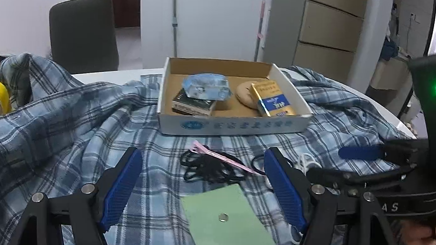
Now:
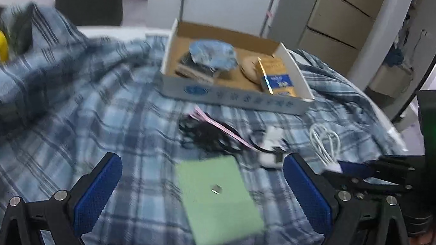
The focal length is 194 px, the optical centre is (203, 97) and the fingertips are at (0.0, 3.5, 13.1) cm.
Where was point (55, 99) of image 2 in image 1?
[58, 145]
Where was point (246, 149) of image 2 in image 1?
[250, 175]
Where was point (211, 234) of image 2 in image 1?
out of view
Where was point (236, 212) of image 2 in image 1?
[246, 237]
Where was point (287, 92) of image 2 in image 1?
[285, 112]
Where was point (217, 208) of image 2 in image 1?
[226, 235]
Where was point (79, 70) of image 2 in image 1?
[79, 117]
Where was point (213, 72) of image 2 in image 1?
[209, 105]
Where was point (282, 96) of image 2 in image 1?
[280, 116]
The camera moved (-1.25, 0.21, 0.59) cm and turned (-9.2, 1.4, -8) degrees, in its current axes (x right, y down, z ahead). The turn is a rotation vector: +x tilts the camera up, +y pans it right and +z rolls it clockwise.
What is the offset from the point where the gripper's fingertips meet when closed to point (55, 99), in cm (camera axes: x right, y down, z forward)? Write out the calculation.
Match in image 1: (58, 145)
Lens distortion: too large to triangulate
Depth by eye ≈ 19.9 cm
Right of the camera ≈ -19.3 cm
Down from the camera ≈ 0.2 cm
From the fingertips = (right, down, depth) - fingertips = (-19.3, 0.2, 19.9) - (0.0, 3.5, 13.1) = (-19.3, -3.3, 6.8) cm
If I closed now, would that point be between the fingertips? no
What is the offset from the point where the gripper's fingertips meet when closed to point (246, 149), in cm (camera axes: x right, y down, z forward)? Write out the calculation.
Match in image 1: (250, 175)
Lens distortion: too large to triangulate
Depth by eye ≈ 22.8 cm
Right of the camera ≈ 5.3 cm
Down from the camera ≈ 6.4 cm
From the fingertips = (right, down, depth) - fingertips = (5.3, 6.4, 22.8) - (0.0, 3.5, 13.1) = (5.3, 2.9, 9.7) cm
If I closed now, would that point be between the fingertips? no
